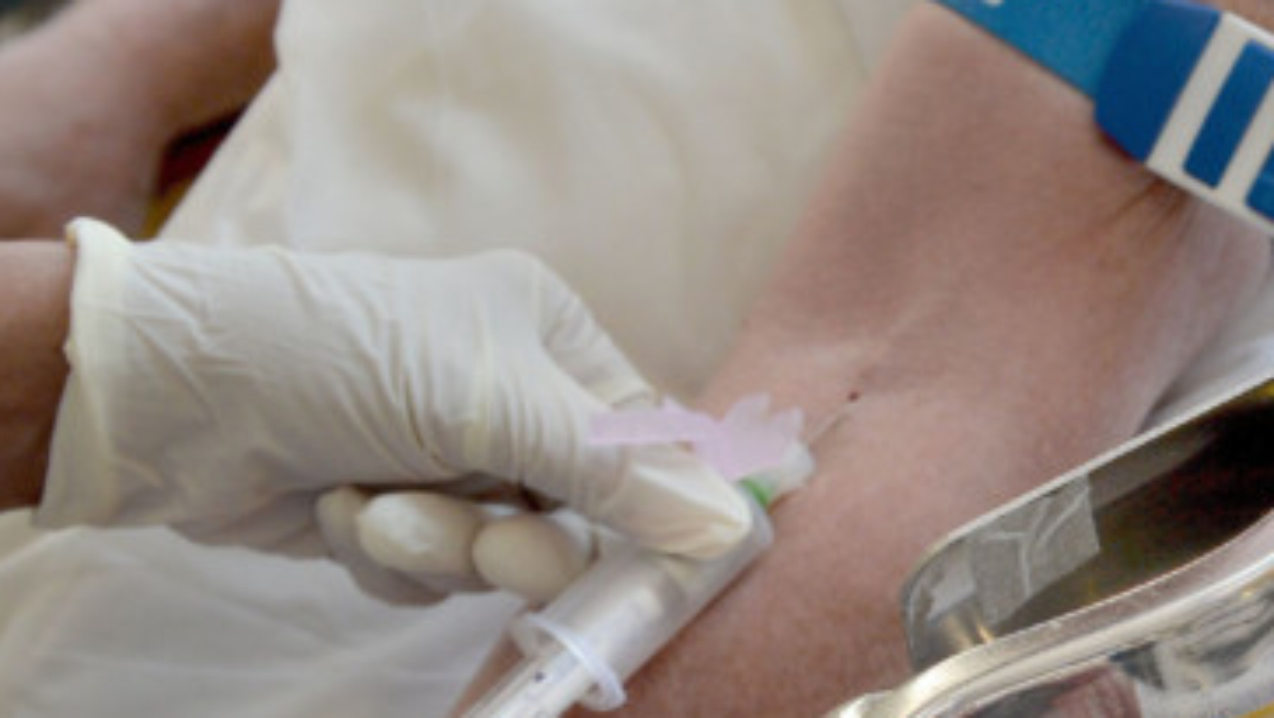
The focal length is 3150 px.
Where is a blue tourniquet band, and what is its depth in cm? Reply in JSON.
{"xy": [1205, 99], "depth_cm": 71.5}
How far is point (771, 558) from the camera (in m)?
0.699
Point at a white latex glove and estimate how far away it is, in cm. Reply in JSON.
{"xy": [348, 397], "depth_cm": 68.6}
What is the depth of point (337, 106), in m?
0.809
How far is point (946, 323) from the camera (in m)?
0.739
